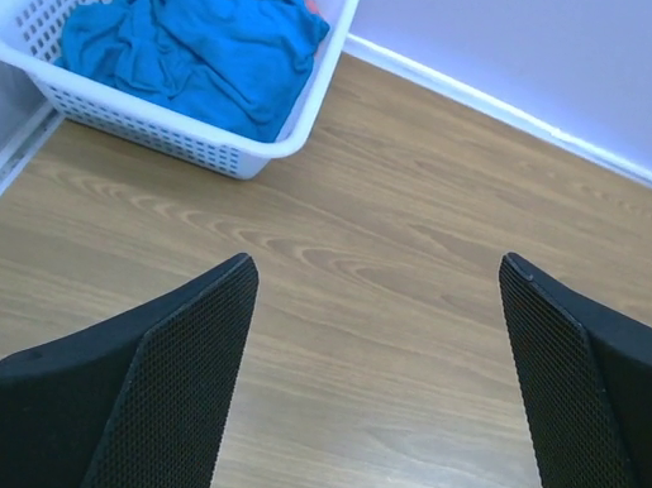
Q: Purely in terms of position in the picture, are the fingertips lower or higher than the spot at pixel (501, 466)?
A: Higher
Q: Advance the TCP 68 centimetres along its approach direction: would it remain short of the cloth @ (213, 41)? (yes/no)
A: No
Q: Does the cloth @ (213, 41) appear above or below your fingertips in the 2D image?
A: Above
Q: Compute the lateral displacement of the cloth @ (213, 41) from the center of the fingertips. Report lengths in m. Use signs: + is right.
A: -0.178
